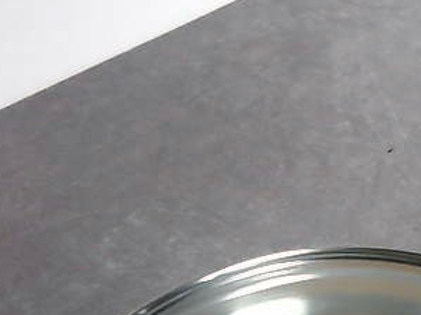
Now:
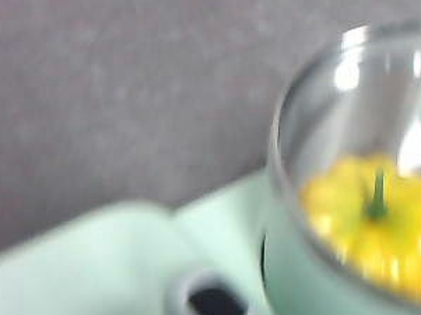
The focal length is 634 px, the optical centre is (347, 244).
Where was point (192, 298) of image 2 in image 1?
out of view
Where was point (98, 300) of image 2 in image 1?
out of view
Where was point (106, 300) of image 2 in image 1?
out of view
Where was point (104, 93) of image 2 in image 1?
out of view
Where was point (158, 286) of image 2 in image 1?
out of view
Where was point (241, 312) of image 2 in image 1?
out of view
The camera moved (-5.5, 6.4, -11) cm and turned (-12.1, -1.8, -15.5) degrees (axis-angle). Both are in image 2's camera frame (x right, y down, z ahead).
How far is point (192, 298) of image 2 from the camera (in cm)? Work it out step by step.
Match in image 1: out of view, so can't triangulate
Depth ≈ 22.7 cm
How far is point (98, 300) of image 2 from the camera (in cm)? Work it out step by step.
Match in image 1: out of view, so can't triangulate
Depth ≈ 25.8 cm
